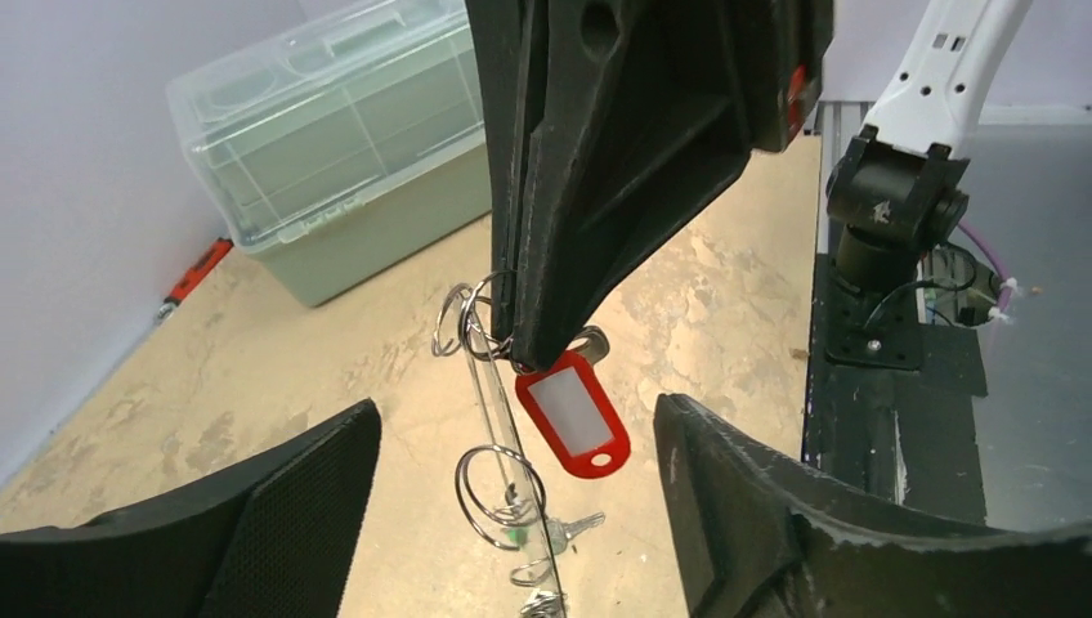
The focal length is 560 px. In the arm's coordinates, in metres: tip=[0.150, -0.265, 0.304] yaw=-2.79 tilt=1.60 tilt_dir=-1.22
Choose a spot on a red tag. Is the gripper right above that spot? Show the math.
Red tag: at (563, 398)
Where the gripper would land: (524, 404)
Gap right in the image ≈ 0.010 m
Gap up in the image ≈ 0.003 m
Image right, in the arm's axes = (cos(yaw), sin(yaw)) = (cos(-2.79), sin(-2.79)) = (-0.939, -0.344)
Image up, in the arm's axes = (-sin(yaw), cos(yaw)) = (0.344, -0.939)
Move = gap right * image right + gap up * image up = 0.010 * (-0.939, -0.344) + 0.003 * (0.344, -0.939) = (-0.008, -0.006) m
New position = tip + move = (0.150, -0.265) + (-0.008, -0.006) = (0.142, -0.271) m
Distance to move = sqrt((-0.008)^2 + (-0.006)^2) = 0.010 m
Lined up (within 0.02 m)? 0.010 < 0.02, so yes
